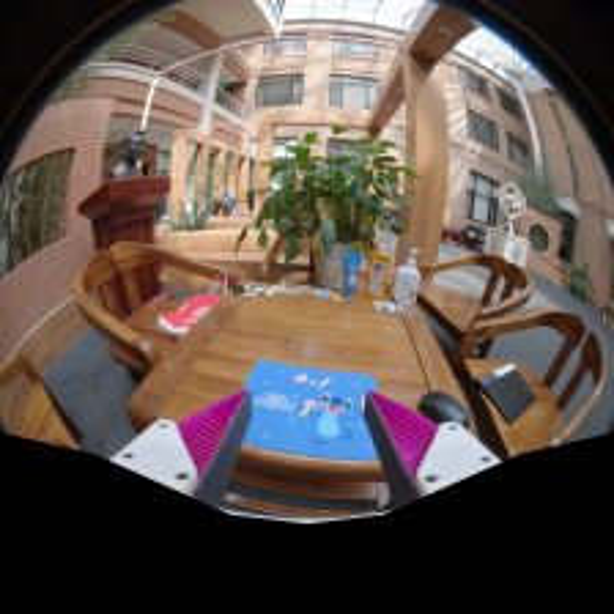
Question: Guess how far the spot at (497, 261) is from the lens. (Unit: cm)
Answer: 120.7cm.

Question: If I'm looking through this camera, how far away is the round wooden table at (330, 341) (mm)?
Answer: 603mm.

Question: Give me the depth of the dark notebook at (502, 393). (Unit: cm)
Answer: 58.2cm.

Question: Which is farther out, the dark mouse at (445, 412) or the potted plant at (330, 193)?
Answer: The potted plant.

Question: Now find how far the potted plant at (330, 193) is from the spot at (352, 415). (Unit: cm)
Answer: 108.3cm.

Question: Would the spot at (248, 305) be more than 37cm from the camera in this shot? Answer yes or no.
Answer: Yes.

